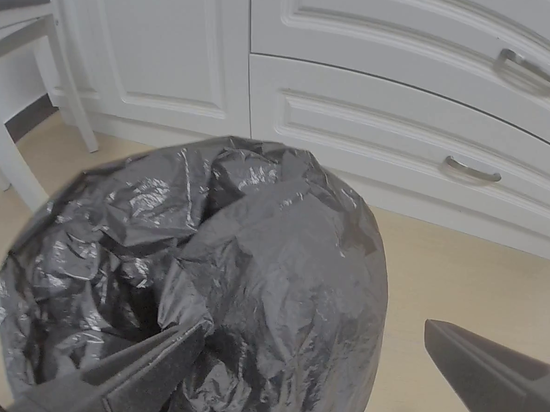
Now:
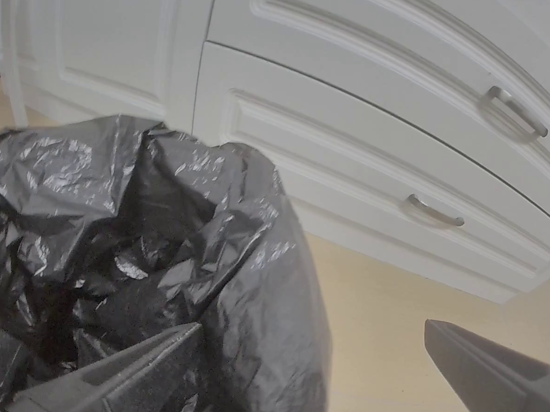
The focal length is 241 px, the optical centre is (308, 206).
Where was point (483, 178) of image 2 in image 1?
[511, 133]
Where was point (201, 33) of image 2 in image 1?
[245, 48]
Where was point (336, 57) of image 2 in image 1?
[361, 48]
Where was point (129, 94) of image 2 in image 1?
[190, 106]
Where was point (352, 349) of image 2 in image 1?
[408, 301]
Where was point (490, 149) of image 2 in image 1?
[512, 106]
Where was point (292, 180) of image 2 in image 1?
[341, 158]
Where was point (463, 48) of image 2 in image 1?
[469, 20]
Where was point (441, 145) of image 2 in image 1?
[467, 109]
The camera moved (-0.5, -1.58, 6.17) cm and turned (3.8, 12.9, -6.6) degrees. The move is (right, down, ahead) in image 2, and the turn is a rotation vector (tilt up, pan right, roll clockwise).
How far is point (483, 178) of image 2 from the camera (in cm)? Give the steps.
Same point in image 1: (511, 133)
Lens distortion: too large to triangulate
Depth by eye ≈ 29.9 cm
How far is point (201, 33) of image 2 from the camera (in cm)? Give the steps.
Same point in image 1: (245, 48)
Lens distortion: too large to triangulate
Depth by eye ≈ 25.0 cm
